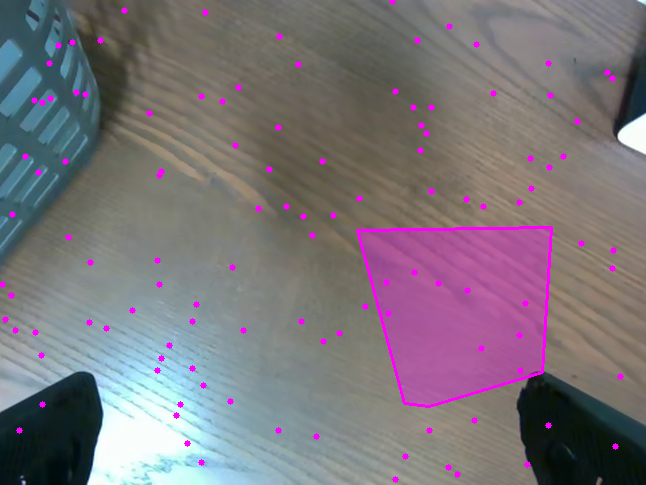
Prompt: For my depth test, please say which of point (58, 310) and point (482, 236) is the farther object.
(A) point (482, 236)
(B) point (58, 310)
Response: (A) point (482, 236)

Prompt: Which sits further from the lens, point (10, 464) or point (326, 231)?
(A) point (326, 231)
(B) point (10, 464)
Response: (A) point (326, 231)

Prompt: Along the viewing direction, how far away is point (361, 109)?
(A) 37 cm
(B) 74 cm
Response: (A) 37 cm

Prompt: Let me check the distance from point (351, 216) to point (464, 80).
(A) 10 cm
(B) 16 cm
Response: (B) 16 cm

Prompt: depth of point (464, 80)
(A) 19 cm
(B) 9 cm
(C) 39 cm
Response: (C) 39 cm

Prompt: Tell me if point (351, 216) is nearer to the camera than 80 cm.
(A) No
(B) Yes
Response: (B) Yes

